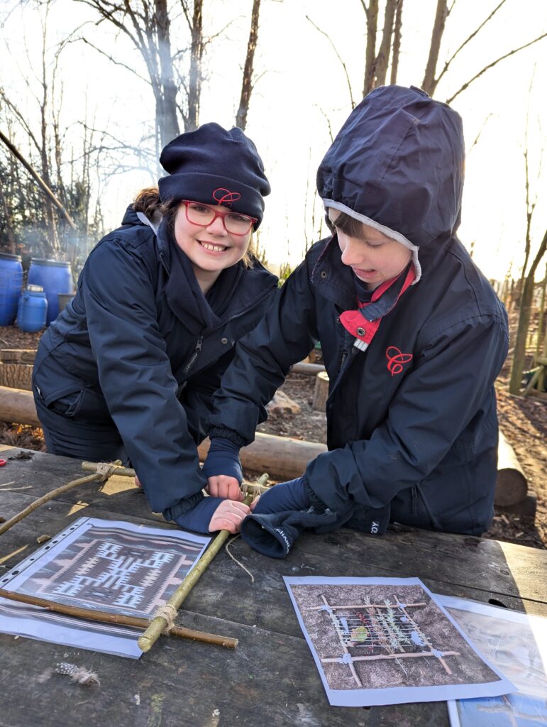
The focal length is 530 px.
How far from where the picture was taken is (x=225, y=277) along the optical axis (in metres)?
1.97

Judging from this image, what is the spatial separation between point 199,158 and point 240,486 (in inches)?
41.3

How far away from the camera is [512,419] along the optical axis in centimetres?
604

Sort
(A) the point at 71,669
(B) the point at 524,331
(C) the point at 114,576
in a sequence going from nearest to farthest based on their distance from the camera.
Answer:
(A) the point at 71,669 → (C) the point at 114,576 → (B) the point at 524,331

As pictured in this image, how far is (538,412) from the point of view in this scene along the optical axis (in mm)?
6449

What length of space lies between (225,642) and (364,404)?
78cm

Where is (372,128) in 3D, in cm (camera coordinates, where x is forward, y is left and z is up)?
(122, -23, 54)

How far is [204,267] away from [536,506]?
9.47 ft

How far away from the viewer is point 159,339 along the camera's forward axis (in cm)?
164

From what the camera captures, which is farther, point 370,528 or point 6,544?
point 370,528

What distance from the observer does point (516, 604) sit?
127 cm

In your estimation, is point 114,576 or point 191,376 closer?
point 114,576

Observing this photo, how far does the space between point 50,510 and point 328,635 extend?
85 cm

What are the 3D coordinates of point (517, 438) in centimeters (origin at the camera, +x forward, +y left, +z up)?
(527, -241, -74)

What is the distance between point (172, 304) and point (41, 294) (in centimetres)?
654

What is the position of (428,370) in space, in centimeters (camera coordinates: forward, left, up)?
(139, -40, -2)

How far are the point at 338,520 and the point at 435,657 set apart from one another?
0.49 m

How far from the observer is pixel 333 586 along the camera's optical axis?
1.25 m

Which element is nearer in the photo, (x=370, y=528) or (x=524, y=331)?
(x=370, y=528)

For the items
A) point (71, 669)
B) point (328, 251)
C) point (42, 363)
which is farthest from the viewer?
point (42, 363)

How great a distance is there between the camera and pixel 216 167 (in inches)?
67.2

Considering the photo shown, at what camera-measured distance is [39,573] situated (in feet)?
3.84

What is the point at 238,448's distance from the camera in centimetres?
175
